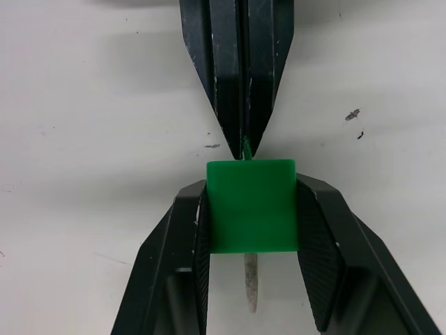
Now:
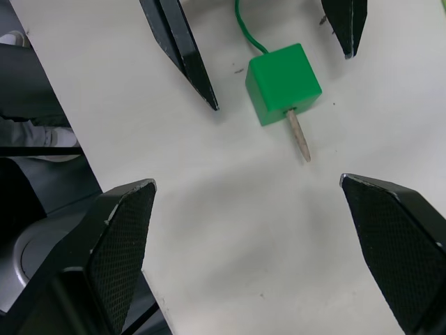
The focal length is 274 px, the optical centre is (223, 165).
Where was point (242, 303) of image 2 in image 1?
out of view
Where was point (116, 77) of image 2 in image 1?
[48, 91]
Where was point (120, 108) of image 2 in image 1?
[37, 136]
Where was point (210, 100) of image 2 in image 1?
moved
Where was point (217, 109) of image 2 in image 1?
moved
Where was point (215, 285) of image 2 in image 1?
out of view
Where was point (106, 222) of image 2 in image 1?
on the gripper
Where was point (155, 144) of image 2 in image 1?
[62, 204]
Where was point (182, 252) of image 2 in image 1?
out of view
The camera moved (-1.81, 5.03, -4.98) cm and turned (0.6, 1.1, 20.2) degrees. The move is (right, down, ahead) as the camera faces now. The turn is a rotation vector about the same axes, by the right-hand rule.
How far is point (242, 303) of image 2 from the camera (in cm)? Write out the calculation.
Match in image 1: out of view, so can't triangulate
Estimated depth ≈ 14.4 cm
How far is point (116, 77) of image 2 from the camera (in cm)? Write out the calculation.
Match in image 1: (48, 91)
Lens distortion: small
With the camera's turn undone = (48, 91) rotated by (-0.6, -1.1, -20.2) degrees = (26, 160)
Shift in x = 26 − 116 = -90 px
Pixels from centre = 26 − 223 = -197 px
Depth = (focal length × move right − pixels from centre × move ahead) ÷ shift = (274 × (-1.81) − (-197) × (-4.98)) ÷ (-90) = (-495.94 − 981.06) ÷ (-90) = -1477 ÷ (-90) = 16.4 cm
